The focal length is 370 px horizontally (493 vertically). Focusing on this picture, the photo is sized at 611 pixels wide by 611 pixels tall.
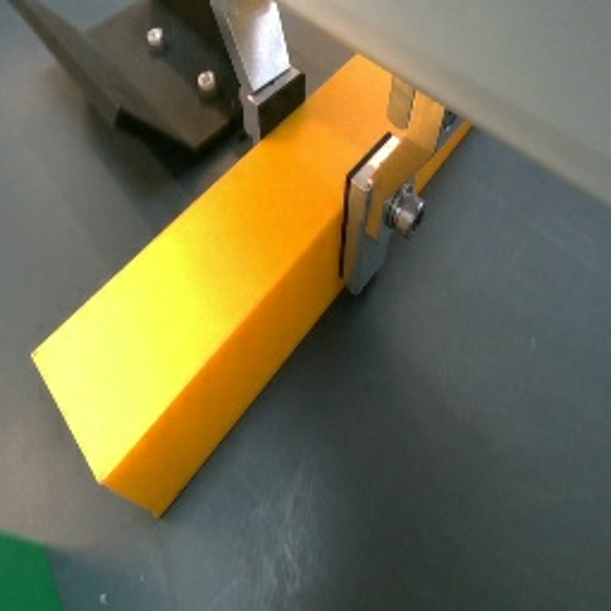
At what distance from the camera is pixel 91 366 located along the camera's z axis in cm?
9.4

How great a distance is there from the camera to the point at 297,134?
0.429 ft

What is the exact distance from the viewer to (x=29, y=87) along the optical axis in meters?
0.219

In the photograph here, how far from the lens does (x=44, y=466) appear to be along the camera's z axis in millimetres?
124

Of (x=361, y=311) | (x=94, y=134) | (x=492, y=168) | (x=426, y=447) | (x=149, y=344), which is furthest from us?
(x=94, y=134)

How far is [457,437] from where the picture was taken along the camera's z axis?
0.122 metres

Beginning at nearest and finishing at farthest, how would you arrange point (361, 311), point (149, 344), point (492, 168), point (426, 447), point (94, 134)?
point (149, 344)
point (426, 447)
point (361, 311)
point (492, 168)
point (94, 134)

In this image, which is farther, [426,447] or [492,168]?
[492,168]

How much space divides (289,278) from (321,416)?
4.0 centimetres

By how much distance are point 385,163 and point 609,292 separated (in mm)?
103

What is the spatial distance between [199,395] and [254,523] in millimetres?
38

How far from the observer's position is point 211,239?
0.110 meters

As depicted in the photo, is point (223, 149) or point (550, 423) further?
point (223, 149)

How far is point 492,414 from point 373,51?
100mm

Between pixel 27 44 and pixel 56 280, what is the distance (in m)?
0.162

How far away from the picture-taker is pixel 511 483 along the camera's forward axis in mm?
115

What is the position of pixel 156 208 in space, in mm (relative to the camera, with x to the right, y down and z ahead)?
(-66, -33, 172)

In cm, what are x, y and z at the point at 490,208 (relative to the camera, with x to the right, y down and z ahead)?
(8.4, -3.2, 16.1)

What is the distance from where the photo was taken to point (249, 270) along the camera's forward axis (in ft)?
0.348

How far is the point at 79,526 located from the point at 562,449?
6.08 inches

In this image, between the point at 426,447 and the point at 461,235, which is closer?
the point at 426,447

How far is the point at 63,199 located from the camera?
177mm

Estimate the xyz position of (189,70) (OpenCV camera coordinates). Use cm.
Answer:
(-6.0, -9.8, 20.5)
